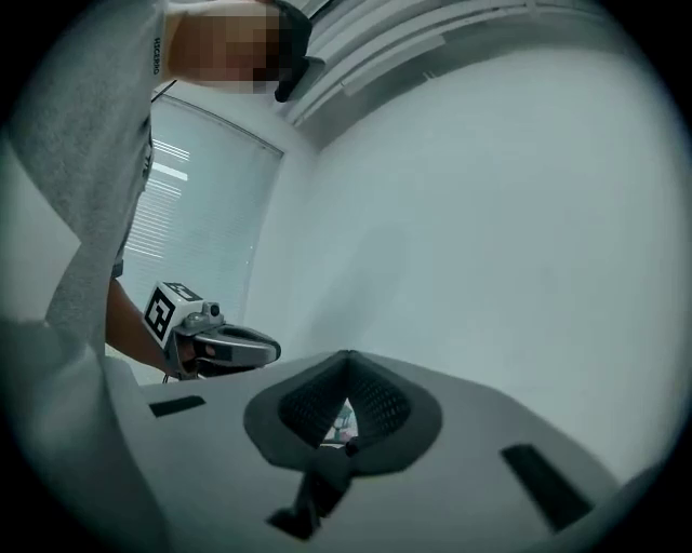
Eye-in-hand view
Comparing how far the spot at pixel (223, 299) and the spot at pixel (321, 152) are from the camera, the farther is the spot at pixel (321, 152).
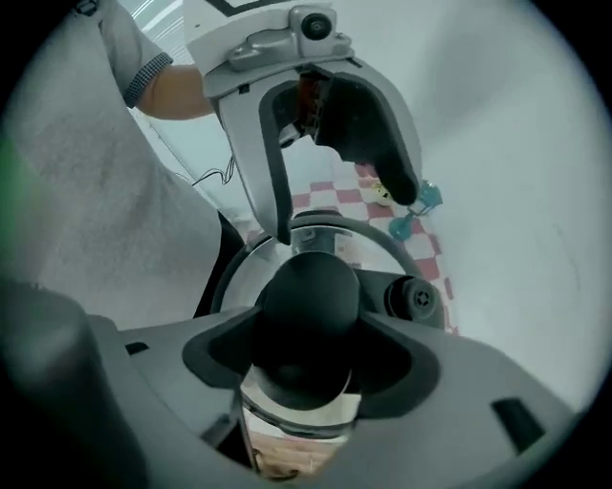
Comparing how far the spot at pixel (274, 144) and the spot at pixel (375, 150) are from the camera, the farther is the spot at pixel (375, 150).
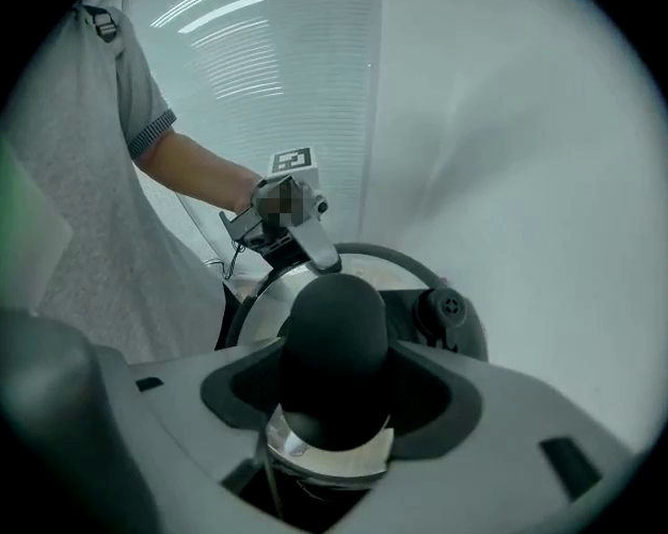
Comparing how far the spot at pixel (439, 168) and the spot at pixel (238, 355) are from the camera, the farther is the spot at pixel (439, 168).
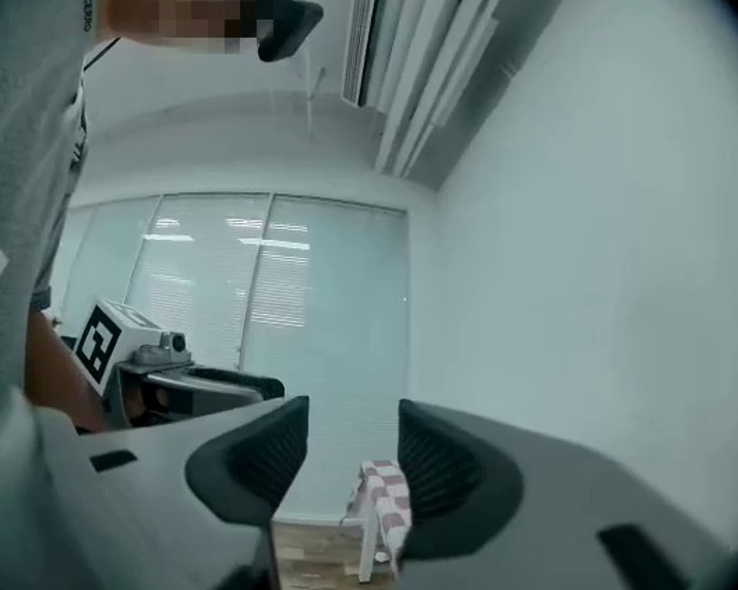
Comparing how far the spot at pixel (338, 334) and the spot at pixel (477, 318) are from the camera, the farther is the spot at pixel (338, 334).
